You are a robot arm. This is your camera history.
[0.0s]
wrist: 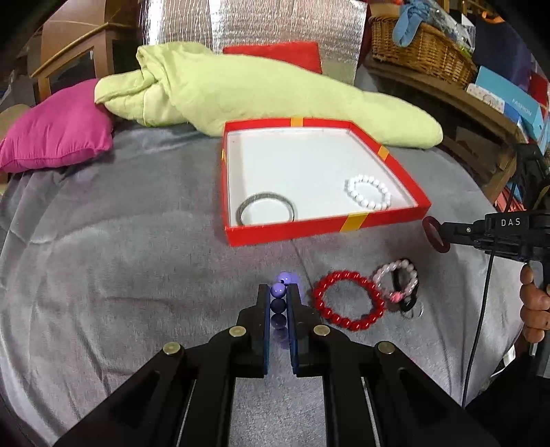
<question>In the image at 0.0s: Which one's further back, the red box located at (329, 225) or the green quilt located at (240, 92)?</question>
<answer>The green quilt</answer>
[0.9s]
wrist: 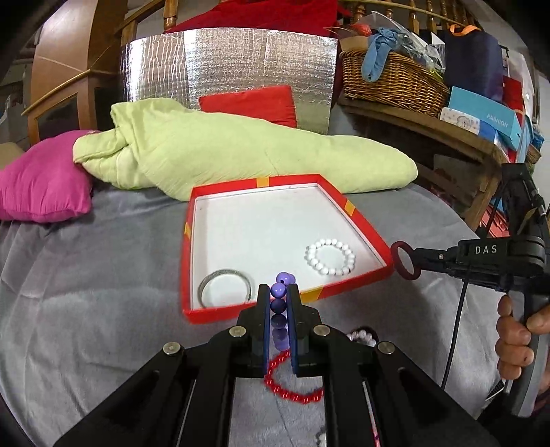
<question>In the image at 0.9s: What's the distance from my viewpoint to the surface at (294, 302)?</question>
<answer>Roughly 9.6 cm</answer>
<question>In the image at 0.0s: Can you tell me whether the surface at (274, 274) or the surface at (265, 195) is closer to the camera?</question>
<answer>The surface at (274, 274)</answer>
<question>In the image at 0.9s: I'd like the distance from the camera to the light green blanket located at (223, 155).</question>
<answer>Roughly 37.2 cm</answer>
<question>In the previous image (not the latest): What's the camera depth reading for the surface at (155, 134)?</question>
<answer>Roughly 36.4 cm</answer>
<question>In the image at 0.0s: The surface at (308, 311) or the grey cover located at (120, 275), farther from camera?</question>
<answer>The grey cover located at (120, 275)</answer>
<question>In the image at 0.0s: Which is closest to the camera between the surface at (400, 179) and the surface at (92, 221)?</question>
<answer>The surface at (92, 221)</answer>
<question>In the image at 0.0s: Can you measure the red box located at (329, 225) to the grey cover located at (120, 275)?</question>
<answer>Roughly 22.8 cm</answer>
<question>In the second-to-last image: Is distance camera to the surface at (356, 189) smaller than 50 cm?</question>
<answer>Yes</answer>
